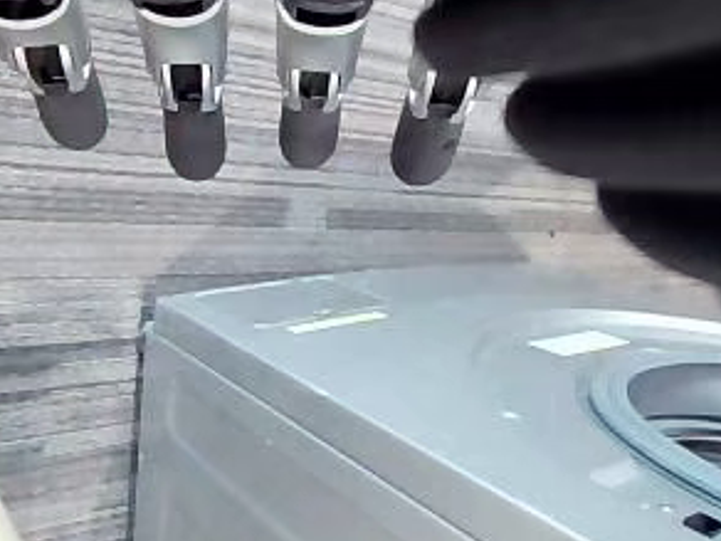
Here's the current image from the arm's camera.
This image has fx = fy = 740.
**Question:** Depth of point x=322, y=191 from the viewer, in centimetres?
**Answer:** ~71 centimetres

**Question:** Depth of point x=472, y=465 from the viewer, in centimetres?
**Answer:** ~36 centimetres

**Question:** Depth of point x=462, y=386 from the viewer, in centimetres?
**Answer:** ~45 centimetres

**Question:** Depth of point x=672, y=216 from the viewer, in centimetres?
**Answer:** ~7 centimetres

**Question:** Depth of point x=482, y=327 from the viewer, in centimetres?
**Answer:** ~56 centimetres

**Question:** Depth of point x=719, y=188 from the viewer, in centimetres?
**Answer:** ~6 centimetres

